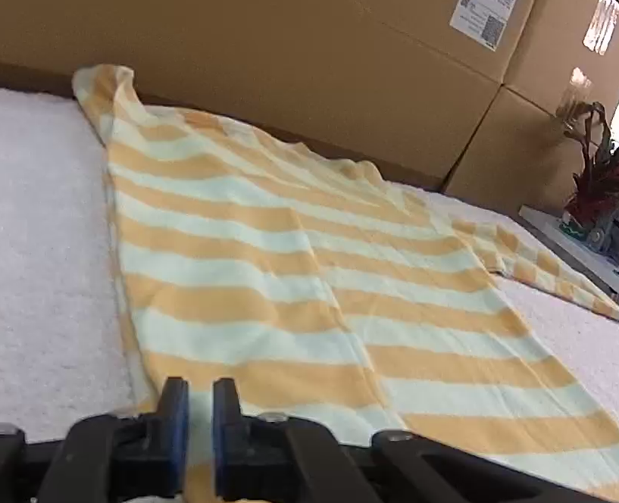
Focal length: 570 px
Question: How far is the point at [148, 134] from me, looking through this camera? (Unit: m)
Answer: 0.394

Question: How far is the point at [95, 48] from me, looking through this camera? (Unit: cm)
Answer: 43.8

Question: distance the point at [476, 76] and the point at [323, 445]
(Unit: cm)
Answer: 60.3

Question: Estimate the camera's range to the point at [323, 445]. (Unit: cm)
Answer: 9.5

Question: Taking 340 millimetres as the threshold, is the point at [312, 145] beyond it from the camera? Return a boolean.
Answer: true

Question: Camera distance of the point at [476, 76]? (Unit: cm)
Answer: 61.6

